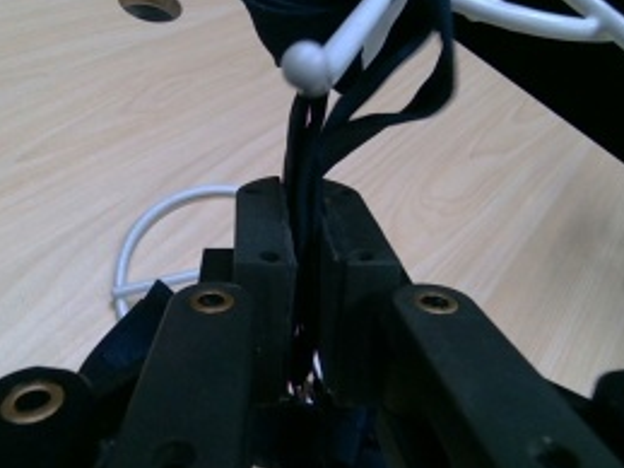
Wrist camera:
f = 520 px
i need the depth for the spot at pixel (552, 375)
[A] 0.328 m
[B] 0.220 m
A
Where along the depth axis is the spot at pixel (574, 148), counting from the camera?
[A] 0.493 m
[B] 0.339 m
A
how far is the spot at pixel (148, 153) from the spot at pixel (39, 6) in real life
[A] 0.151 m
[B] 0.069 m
A
